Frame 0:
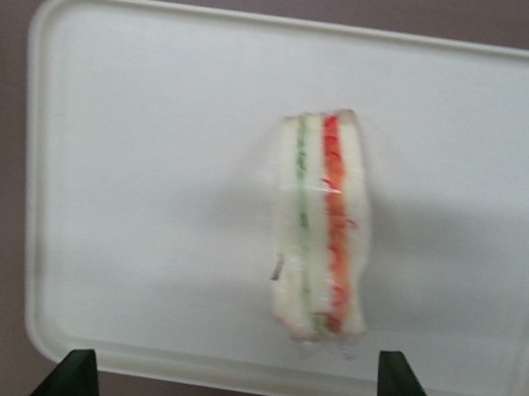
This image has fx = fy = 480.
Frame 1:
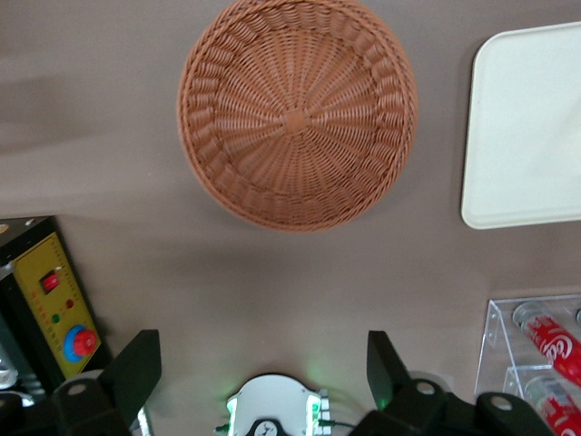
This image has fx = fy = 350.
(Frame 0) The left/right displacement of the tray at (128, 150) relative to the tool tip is 9 centimetres to the left.
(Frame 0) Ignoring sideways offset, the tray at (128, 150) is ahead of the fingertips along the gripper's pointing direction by 18 centimetres.
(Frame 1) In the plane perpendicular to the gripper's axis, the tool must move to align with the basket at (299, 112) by 2 centimetres to the right and 14 centimetres up.
